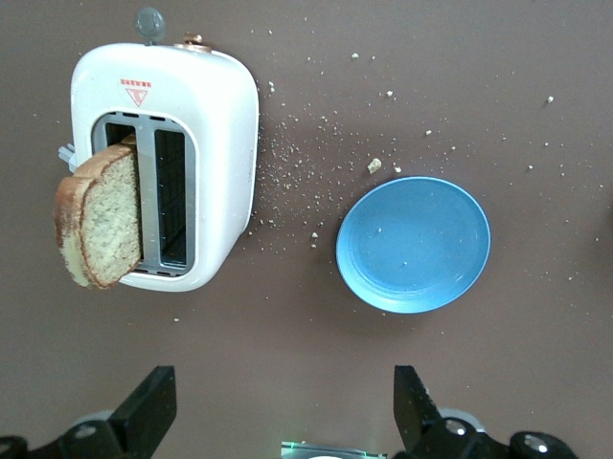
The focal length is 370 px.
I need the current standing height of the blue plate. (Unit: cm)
2.1
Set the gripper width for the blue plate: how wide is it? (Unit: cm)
19.7
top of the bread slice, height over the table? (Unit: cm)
23.5
